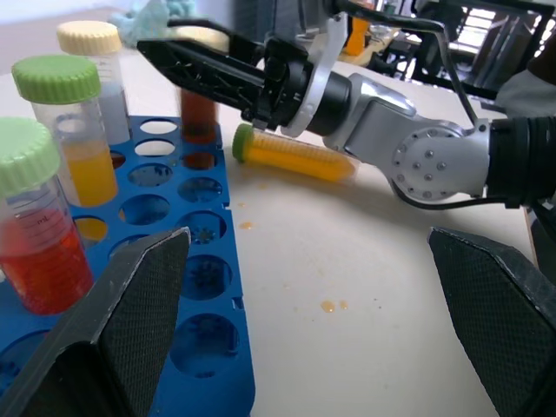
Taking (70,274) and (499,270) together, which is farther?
(70,274)

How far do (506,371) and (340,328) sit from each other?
138 millimetres

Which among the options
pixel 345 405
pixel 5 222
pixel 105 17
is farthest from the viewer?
pixel 105 17

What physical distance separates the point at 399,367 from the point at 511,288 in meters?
0.140

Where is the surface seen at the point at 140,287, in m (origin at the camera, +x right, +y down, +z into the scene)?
(-0.028, 0.016, 0.069)

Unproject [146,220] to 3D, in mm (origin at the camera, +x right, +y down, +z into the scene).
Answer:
(-80, 6, 207)

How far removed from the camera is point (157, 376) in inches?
2.96

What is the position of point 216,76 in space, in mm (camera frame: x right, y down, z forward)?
(-38, -84, 214)

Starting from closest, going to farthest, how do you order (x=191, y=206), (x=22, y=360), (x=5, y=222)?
(x=5, y=222) < (x=22, y=360) < (x=191, y=206)

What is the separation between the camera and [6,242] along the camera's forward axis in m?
0.115

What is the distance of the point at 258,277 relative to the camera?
223 mm

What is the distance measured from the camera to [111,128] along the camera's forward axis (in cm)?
23.9

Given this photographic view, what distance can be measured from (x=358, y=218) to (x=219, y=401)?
0.190 metres

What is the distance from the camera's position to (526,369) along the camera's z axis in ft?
0.206

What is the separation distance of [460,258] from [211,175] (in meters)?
0.173

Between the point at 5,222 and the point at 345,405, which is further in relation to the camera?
the point at 345,405

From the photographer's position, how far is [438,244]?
9.6cm

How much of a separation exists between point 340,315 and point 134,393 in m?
0.160

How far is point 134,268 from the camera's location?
0.223ft

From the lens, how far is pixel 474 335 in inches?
3.10

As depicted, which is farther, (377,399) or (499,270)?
(377,399)

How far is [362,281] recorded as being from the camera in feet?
0.756

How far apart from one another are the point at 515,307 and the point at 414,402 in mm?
134
